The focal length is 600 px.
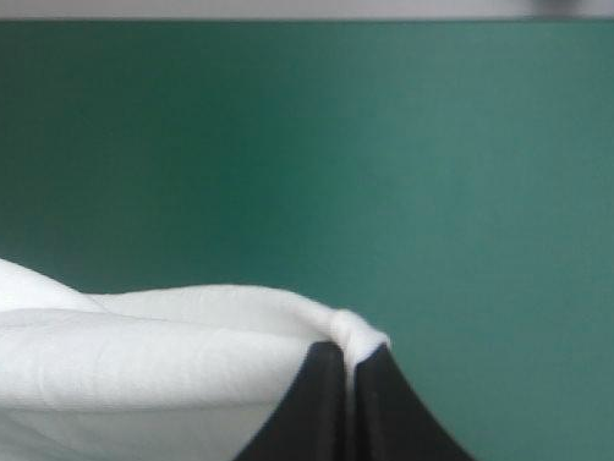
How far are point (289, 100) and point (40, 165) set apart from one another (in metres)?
0.236

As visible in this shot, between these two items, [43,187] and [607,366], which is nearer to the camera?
[607,366]

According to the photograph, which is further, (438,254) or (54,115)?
(54,115)

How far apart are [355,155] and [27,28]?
38.0 cm

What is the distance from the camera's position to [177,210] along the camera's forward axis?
1.734 ft

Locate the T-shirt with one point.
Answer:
[105,389]

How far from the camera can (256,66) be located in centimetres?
57.3

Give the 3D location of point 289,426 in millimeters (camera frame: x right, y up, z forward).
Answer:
(-2, -28, 87)

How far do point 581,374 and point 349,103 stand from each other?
29.2cm

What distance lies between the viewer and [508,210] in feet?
1.562

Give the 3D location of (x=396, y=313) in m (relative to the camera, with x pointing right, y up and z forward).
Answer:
(0.069, -0.064, 0.462)

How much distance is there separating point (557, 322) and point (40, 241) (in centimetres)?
43.0

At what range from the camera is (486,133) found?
50.5 cm

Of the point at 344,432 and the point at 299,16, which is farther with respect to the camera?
the point at 299,16

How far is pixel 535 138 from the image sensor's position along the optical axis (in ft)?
1.624

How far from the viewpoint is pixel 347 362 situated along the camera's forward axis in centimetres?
10.7

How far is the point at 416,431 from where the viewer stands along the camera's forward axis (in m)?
0.084

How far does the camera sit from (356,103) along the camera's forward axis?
1.766 feet
